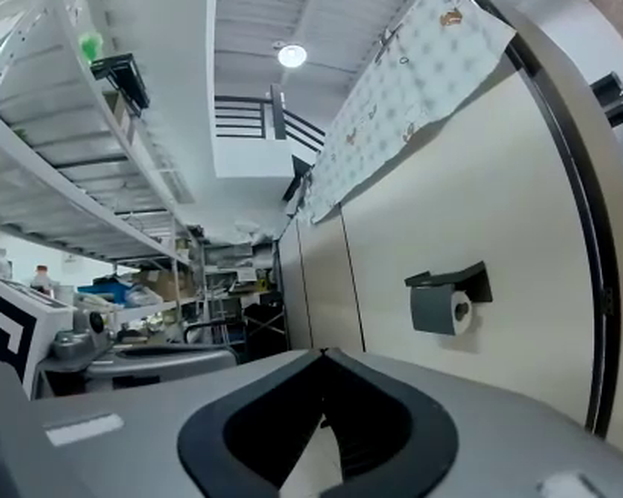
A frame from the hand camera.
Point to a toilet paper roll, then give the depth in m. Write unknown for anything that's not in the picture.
(458, 308), 0.45 meters
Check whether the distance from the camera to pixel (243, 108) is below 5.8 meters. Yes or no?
Yes.
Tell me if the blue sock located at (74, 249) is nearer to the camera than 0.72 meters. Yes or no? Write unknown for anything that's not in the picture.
unknown
